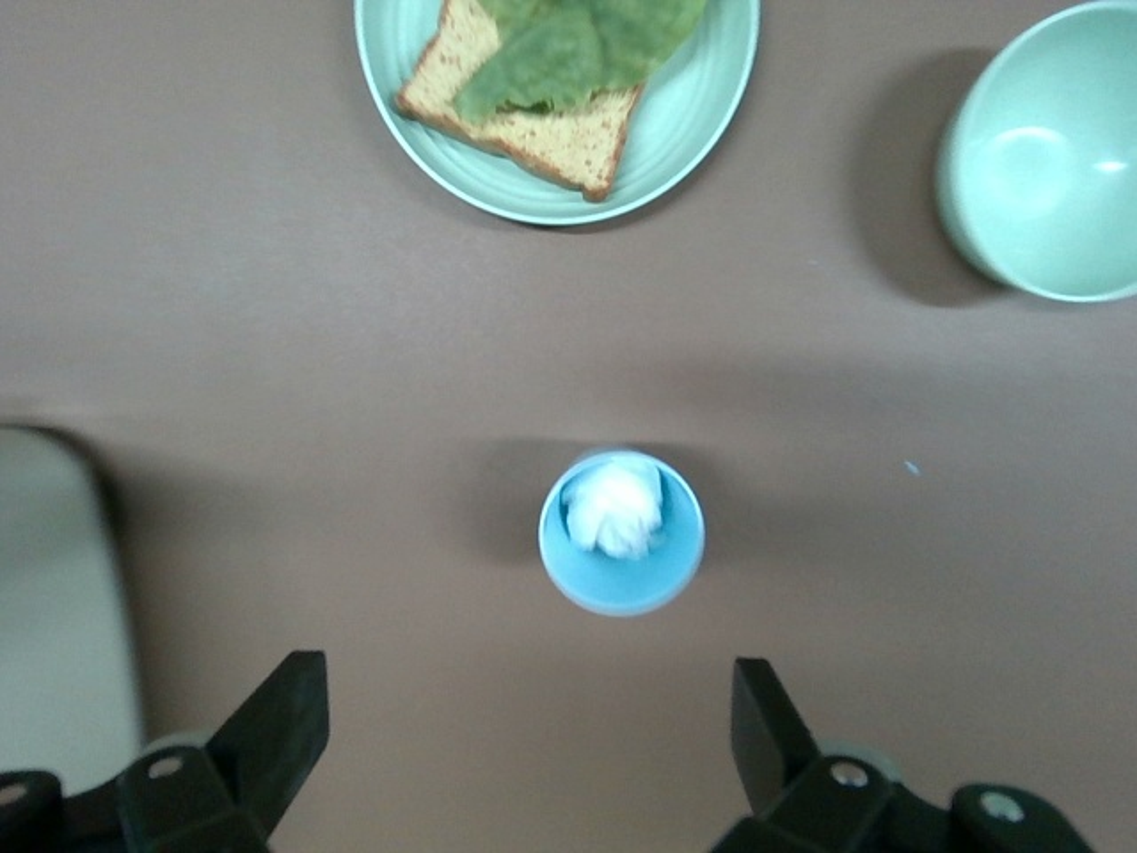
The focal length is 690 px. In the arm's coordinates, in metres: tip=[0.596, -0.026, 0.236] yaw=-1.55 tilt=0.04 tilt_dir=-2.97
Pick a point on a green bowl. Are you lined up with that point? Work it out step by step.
Green bowl: pixel (1036, 182)
Spot straight below the gripper: (552, 504)
Offset right in the image ~ 0.261 m
Offset up in the image ~ 0.165 m
Image right, in the arm's axes = (cos(yaw), sin(yaw)) = (cos(-1.55), sin(-1.55)) = (0.021, -1.000)
Image up, in the arm's axes = (-sin(yaw), cos(yaw)) = (1.000, 0.021)
Move = offset right * image right + offset up * image up = 0.261 * (0.021, -1.000) + 0.165 * (1.000, 0.021) = (0.170, -0.258) m
Goal = tip + move = (0.596, -0.026) + (0.170, -0.258) = (0.766, -0.284) m
Length of the move = sqrt(0.170**2 + (-0.258)**2) = 0.309 m
Lined up (within 0.02 m)? 0.309 >= 0.02, so no
